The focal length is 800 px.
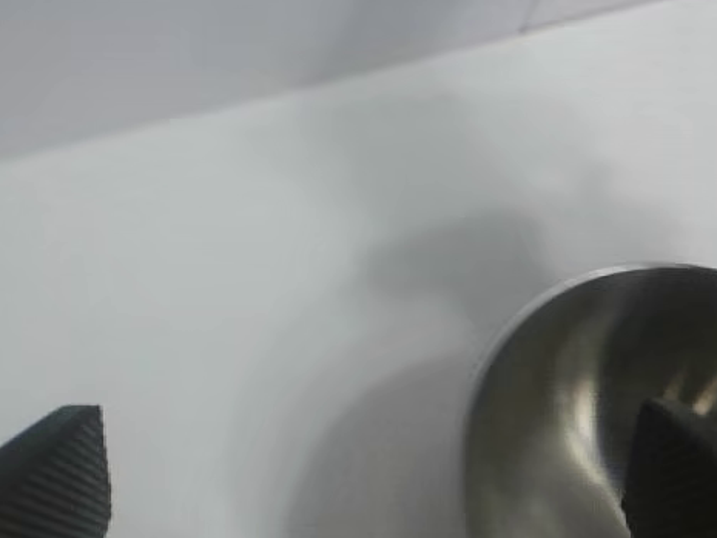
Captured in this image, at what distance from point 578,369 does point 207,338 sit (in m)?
0.190

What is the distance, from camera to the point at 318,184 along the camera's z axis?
48.0cm

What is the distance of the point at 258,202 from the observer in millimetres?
467

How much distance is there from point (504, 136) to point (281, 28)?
0.159 meters

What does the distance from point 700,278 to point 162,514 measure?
27.1 centimetres

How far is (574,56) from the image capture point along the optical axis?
1.815 feet

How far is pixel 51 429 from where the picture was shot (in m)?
0.108

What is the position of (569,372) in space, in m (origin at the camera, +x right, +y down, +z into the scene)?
(0.103, 0.050, 0.383)

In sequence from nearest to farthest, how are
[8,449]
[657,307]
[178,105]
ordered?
[8,449]
[657,307]
[178,105]

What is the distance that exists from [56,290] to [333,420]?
16.1 cm

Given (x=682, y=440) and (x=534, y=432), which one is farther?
(x=534, y=432)

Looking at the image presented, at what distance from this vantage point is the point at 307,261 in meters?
0.450

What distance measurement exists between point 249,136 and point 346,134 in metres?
0.061

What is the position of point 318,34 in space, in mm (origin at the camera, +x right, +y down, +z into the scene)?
(-23, -139, 473)

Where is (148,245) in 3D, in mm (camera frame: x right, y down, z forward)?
(-115, -13, 442)

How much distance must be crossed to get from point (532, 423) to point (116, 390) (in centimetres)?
20.5

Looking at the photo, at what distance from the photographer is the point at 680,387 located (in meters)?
0.389

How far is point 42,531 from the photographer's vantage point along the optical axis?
101 mm

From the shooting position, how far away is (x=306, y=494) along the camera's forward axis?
379 mm

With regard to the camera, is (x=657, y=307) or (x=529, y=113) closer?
(x=657, y=307)

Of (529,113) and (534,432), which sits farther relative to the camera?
(529,113)

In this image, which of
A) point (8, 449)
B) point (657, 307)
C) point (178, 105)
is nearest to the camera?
point (8, 449)

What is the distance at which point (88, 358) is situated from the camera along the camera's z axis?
40.4 centimetres
